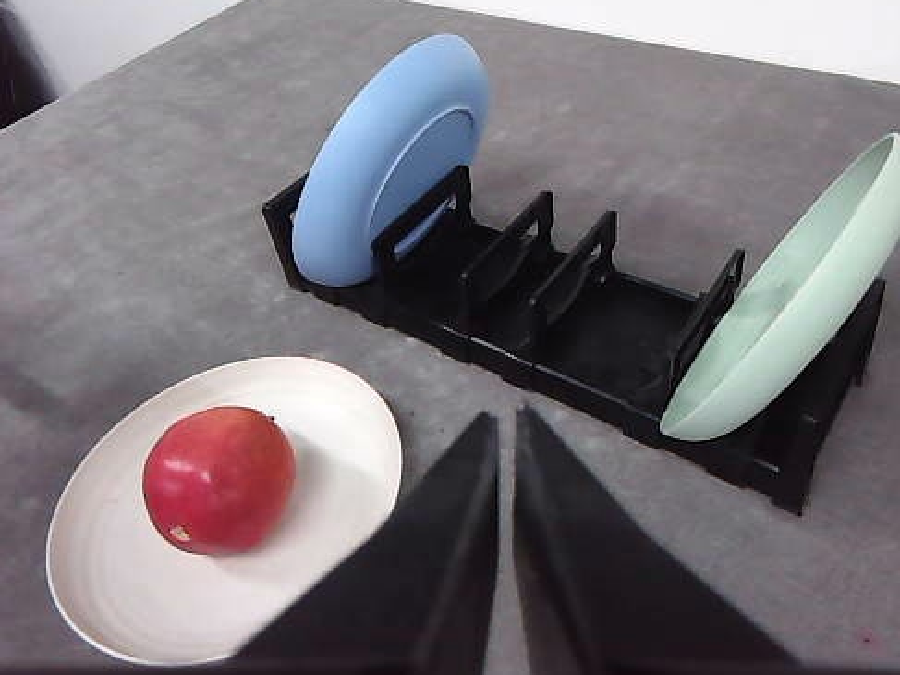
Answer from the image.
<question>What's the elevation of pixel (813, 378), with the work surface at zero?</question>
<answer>7.4cm.</answer>
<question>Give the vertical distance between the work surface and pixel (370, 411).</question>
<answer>1.7cm.</answer>
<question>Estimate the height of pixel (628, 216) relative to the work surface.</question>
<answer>0.0cm.</answer>
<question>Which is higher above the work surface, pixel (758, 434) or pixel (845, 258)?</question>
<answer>Pixel (845, 258).</answer>
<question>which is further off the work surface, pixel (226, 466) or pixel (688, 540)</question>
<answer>Pixel (226, 466).</answer>
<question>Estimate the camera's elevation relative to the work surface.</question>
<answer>42.6cm.</answer>
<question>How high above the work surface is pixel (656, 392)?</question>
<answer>2.0cm.</answer>
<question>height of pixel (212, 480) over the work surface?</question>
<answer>7.2cm.</answer>
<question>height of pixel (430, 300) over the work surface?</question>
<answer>1.5cm.</answer>
